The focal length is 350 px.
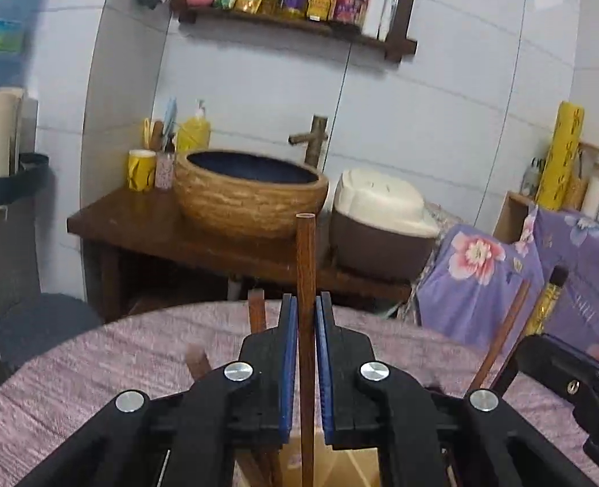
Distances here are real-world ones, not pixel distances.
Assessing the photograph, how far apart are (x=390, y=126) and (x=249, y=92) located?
0.459 meters

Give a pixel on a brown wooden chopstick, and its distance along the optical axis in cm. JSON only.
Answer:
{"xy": [304, 265], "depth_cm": 12.0}

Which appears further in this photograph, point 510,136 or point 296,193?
point 510,136

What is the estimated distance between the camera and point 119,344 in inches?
15.43

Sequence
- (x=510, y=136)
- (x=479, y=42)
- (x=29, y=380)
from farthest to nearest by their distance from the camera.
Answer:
1. (x=510, y=136)
2. (x=479, y=42)
3. (x=29, y=380)

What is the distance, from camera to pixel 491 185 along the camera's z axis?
1.125 meters

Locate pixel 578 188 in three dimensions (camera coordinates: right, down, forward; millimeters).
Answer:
(904, -156, 866)

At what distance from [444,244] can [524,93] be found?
74.0 cm

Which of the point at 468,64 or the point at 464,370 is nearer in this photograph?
the point at 464,370

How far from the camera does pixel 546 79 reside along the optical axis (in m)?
0.962

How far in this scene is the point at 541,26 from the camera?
88.3 centimetres

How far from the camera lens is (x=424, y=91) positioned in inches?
39.63

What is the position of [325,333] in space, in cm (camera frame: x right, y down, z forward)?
(0.7, 2.6, 10.0)

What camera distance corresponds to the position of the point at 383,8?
0.849m

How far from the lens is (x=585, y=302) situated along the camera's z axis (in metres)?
0.672

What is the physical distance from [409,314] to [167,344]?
52.6 cm

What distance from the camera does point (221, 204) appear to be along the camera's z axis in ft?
2.309

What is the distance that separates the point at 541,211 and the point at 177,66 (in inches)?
49.43
